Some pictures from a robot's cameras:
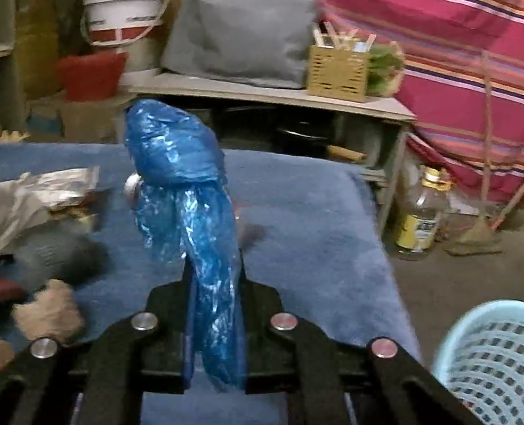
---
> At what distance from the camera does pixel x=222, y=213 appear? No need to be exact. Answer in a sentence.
Pixel x=222, y=213 is at a depth of 12cm.
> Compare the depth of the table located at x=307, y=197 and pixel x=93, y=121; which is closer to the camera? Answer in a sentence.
From the camera's viewpoint, the closer of the table located at x=307, y=197 and pixel x=93, y=121 is the table located at x=307, y=197.
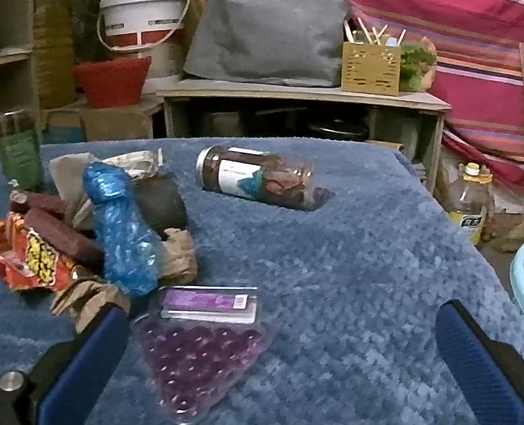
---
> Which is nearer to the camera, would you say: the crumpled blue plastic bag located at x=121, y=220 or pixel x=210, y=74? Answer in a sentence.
Looking at the crumpled blue plastic bag located at x=121, y=220 and pixel x=210, y=74, the camera sits closer to the crumpled blue plastic bag located at x=121, y=220.
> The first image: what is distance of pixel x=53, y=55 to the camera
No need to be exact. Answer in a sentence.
The estimated depth of pixel x=53, y=55 from the camera is 84cm.
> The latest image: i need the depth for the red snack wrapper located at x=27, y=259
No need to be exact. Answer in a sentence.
The red snack wrapper located at x=27, y=259 lies at roughly 28cm from the camera.
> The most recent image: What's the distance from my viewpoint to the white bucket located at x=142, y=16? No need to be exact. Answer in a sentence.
From where the picture was taken, the white bucket located at x=142, y=16 is about 99cm away.
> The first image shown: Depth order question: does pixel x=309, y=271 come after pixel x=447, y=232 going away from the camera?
no
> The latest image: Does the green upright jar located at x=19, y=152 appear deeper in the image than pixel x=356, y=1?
no
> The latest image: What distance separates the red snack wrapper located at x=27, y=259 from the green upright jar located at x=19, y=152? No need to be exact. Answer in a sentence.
Between the red snack wrapper located at x=27, y=259 and the green upright jar located at x=19, y=152, the distance is 18cm.
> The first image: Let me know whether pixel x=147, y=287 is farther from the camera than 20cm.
yes
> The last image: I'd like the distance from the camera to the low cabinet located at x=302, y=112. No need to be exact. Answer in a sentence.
The camera depth at the low cabinet located at x=302, y=112 is 105cm.
